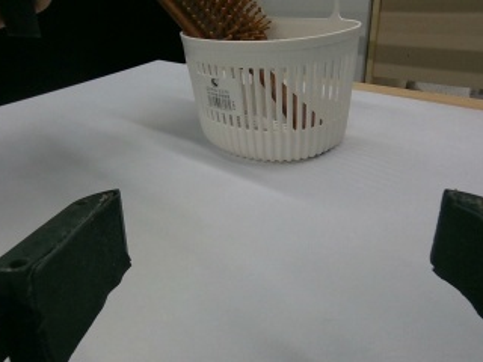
Q1. Could you tell me whether the basket would fit into a gap 9.3 inches wide? Return a boolean.
A1. True

Q2. For this image, determine the depth of the basket. In inches, please. A rough figure will do.
A2. 10

